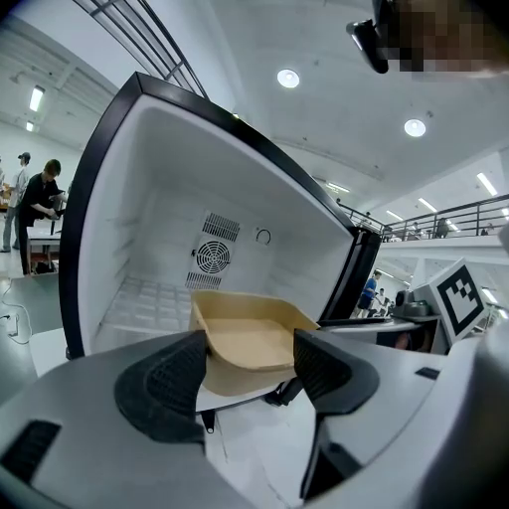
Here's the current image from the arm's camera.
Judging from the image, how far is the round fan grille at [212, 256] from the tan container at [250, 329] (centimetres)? 22.7 cm
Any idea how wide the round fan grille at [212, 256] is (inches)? 3.2 in
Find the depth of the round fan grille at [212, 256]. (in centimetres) 34.5 cm
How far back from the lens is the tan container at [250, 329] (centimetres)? 15.1 cm
